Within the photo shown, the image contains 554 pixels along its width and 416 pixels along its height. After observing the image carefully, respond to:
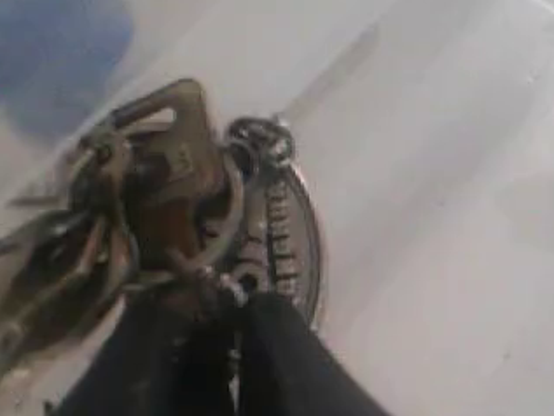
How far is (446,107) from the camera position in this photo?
24.2cm

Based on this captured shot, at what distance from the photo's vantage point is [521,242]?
22.5cm

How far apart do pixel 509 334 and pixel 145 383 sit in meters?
0.142

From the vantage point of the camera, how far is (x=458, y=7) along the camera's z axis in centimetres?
25.4

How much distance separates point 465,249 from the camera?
0.225 m

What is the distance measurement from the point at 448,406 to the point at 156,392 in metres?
0.127

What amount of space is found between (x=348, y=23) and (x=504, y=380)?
109 mm

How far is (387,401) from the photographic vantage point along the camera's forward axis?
8.37 inches

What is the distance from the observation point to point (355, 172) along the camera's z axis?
9.30 inches

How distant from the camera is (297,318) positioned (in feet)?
0.364

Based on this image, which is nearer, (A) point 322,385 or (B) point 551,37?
(A) point 322,385

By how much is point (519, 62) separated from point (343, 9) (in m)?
0.052

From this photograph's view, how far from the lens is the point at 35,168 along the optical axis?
0.804ft

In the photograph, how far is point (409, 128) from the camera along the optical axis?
240mm

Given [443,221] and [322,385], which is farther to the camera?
[443,221]

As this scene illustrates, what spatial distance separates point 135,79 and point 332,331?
95 mm

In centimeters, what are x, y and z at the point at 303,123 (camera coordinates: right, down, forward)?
(0.7, -2.4, 24.3)

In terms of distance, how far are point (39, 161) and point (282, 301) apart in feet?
0.488

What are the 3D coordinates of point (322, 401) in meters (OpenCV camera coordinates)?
(0.004, 0.019, 0.088)

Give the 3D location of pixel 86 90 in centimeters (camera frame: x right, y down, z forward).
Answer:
(-5.7, -3.6, 25.4)

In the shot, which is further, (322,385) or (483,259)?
(483,259)
